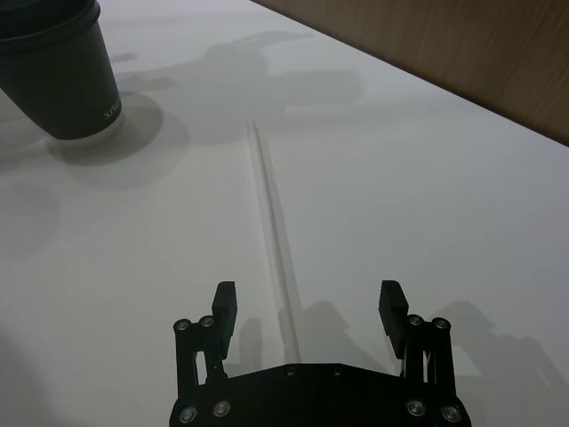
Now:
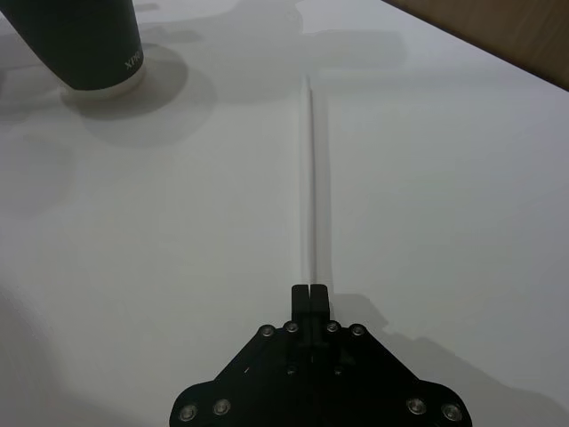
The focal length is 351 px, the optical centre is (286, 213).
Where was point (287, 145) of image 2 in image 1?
[254, 179]
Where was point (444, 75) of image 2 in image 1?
[395, 107]
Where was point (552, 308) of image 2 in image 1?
[494, 313]
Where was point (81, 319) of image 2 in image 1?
[67, 351]
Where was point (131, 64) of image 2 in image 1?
[109, 114]
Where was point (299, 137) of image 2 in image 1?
[265, 171]
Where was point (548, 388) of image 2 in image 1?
[491, 385]
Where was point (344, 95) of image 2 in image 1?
[306, 130]
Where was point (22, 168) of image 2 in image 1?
[11, 214]
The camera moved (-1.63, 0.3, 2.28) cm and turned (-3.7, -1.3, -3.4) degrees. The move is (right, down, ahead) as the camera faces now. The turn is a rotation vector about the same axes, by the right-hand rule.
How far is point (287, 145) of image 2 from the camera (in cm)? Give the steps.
Match in image 1: (254, 179)
Lens distortion: small
With the camera's turn undone = (254, 179) rotated by (3.7, 1.3, 3.4) degrees = (265, 154)
Parallax in x = 265 - 287 = -22 px
Pixels from centre = 265 - 286 = -21 px
Depth = (focal length × move right - pixels from centre × move ahead) / parallax = (351 × (-1.63) - (-21) × 2.28) / (-22) = (-572.13 - (-47.88)) / (-22) = -524.25 / (-22) = 23.8 cm
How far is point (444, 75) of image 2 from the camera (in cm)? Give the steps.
Match in image 1: (395, 107)
Lens distortion: small
With the camera's turn undone = (395, 107) rotated by (3.7, 1.3, 3.4) degrees = (413, 88)
Parallax in x = 413 - 444 = -31 px
Pixels from centre = 413 - 286 = 127 px
Depth = (focal length × move right - pixels from centre × move ahead) / parallax = (351 × (-1.63) - 127 × 2.28) / (-31) = (-572.13 - 289.56) / (-31) = -861.69 / (-31) = 27.8 cm
